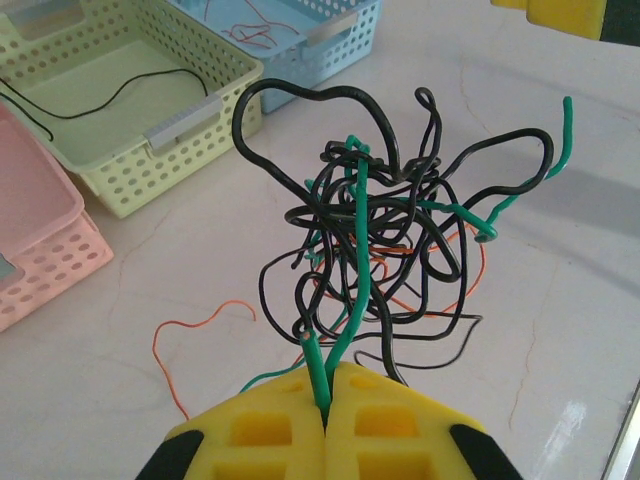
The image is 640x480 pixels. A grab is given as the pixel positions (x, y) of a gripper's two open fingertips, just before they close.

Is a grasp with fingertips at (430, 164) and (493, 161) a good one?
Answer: No

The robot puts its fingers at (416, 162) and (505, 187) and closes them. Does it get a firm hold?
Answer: No

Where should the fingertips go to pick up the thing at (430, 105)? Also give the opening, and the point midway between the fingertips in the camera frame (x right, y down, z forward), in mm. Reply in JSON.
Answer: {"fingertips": [[391, 125], [445, 123]], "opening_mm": 40, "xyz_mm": [71, -83, 284]}

